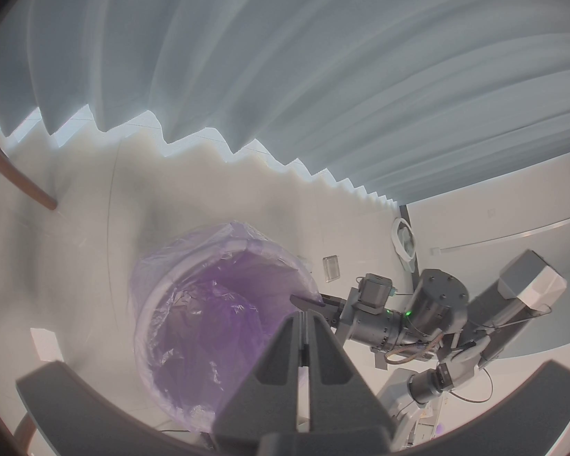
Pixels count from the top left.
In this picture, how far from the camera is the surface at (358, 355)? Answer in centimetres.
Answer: 86 cm
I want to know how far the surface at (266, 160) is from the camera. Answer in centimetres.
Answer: 72 cm
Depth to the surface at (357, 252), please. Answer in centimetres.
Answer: 102 cm
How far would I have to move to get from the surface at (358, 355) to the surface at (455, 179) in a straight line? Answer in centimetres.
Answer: 146 cm
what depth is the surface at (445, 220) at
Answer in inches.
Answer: 57 in
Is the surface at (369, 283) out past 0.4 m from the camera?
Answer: no
